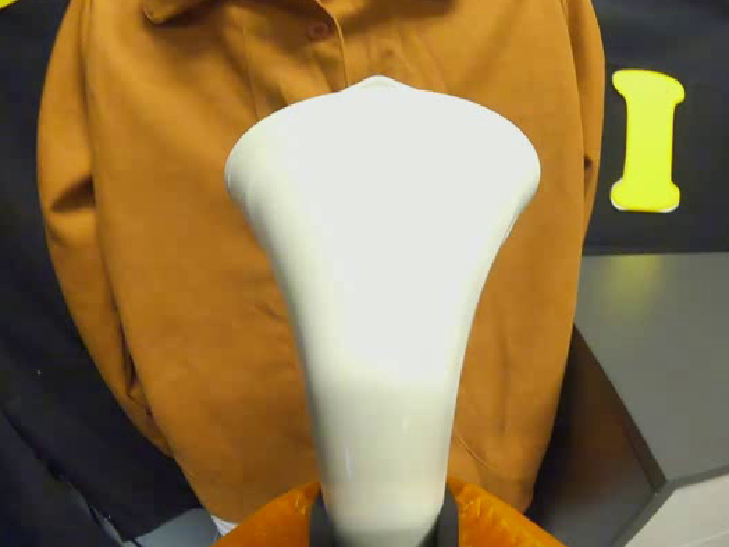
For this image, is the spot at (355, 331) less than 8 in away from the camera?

yes

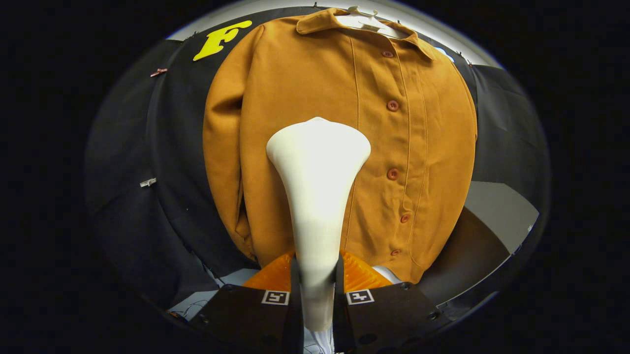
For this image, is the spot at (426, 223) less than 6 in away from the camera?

no

